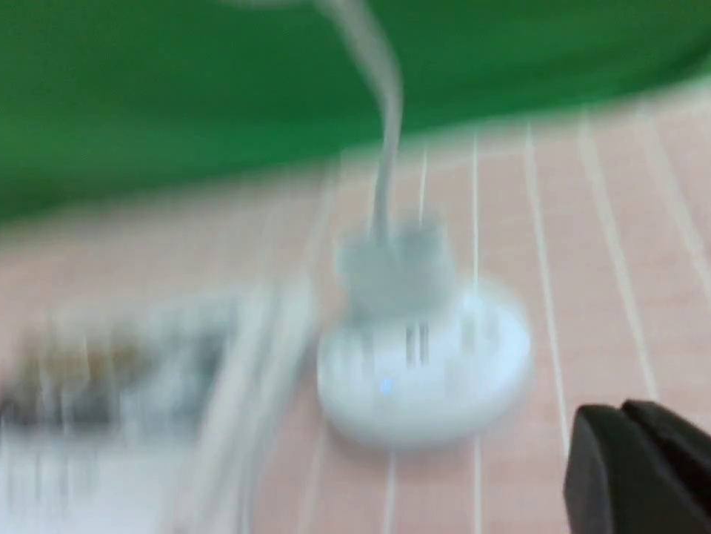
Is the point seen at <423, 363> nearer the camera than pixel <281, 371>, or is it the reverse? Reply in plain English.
The point seen at <423, 363>, I think.
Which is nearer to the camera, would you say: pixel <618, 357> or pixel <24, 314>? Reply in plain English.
That's pixel <618, 357>.
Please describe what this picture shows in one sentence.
The picture is a blurry view of a rounded white device with outlet slots and a small blue light, with a plug and cord attached, resting on a pinkish surface with pale lines in front of a green backdrop.
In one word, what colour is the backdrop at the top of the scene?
Green
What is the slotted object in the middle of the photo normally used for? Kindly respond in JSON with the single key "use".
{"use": "supplying electrical power to devices that are plugged into it"}
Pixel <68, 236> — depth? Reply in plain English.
It's about 0.725m away.
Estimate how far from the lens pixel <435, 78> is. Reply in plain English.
Pixel <435, 78> sits about 0.605m away.
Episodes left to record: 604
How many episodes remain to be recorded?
There are 604 episodes left to record.
